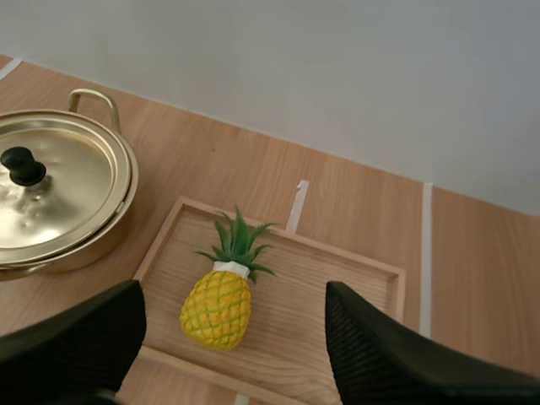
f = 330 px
- Need depth of point 434,277 from the camera. Report lengths in m.
- 0.373 metres
- Which one is less deep in the scene, the pineapple seen at 220,306 or point 400,137?
- the pineapple seen at 220,306
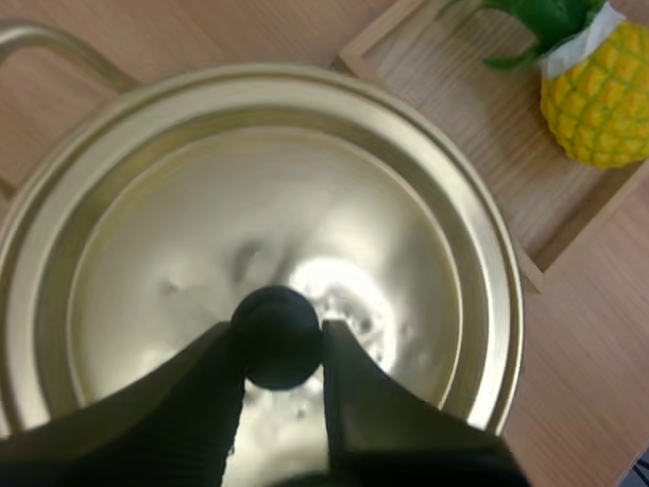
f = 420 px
- Need depth of the lid seen at 303,205 from the camera. Report lengths in m.
- 0.149 metres
- Which one is less deep in the scene, the knob seen at 277,337 or point 525,160?
- the knob seen at 277,337
